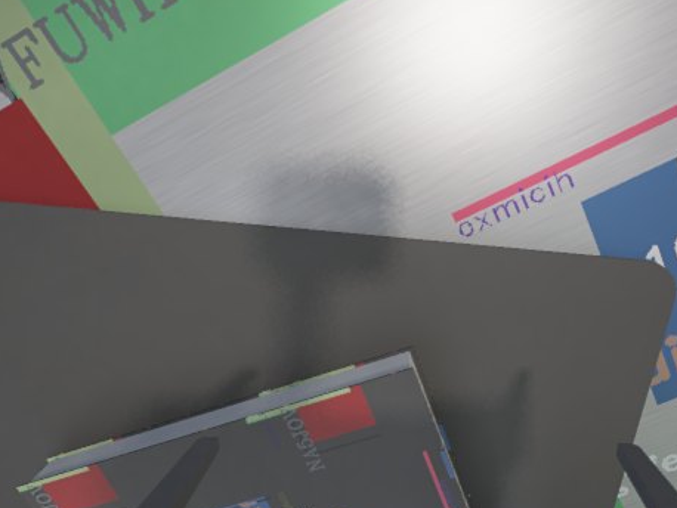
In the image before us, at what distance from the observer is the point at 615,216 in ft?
0.58

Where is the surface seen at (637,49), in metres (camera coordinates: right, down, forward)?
(0.104, -0.071, 0.162)

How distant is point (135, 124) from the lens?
0.643 feet

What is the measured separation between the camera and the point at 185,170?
0.20m

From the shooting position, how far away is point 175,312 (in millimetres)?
213

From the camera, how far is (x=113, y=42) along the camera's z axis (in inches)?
7.45

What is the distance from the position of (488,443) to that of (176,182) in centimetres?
17.0

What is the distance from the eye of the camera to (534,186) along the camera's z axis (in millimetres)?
180

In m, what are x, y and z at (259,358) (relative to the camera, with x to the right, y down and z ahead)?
(-0.032, 0.045, 0.213)

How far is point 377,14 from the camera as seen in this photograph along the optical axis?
0.568 feet

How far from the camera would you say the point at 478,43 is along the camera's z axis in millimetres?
170

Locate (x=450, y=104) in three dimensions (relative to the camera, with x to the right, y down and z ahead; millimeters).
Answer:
(41, -53, 177)

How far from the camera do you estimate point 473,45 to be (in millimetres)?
171
